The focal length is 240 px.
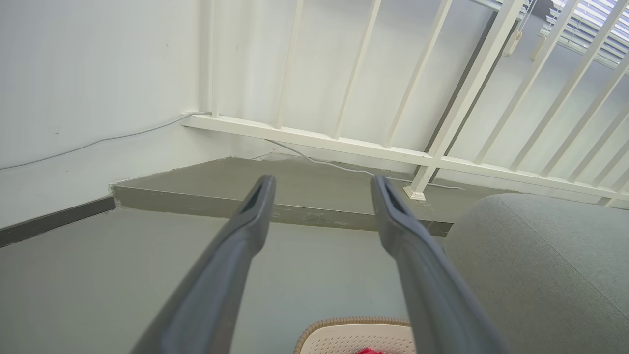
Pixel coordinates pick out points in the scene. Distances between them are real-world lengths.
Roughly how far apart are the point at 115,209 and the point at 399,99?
41.19 inches

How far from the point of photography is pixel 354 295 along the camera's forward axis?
603mm

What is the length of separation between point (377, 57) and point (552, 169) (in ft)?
2.974

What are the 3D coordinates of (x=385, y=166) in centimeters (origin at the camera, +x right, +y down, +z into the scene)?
(32.6, -1.1, 108.5)

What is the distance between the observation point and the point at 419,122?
1055mm

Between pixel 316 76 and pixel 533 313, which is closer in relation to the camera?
pixel 533 313

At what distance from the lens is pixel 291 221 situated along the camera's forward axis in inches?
29.75

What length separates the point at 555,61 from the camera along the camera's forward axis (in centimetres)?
79.8

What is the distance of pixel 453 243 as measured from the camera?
25.07 inches

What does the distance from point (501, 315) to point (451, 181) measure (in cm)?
77.9

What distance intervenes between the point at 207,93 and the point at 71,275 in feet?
1.730

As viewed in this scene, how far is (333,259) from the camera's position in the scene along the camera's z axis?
685mm

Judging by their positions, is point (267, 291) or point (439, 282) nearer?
point (439, 282)

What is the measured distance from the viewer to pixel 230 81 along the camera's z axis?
731mm

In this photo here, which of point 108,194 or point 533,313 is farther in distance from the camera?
point 108,194

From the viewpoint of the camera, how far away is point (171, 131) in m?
0.671

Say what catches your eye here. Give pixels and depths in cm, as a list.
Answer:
- raised concrete step [324,196]: 80.7 cm
- white railing [315,140]: 76.4 cm

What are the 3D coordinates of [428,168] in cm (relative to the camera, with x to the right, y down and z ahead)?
(42.4, -0.2, 87.8)
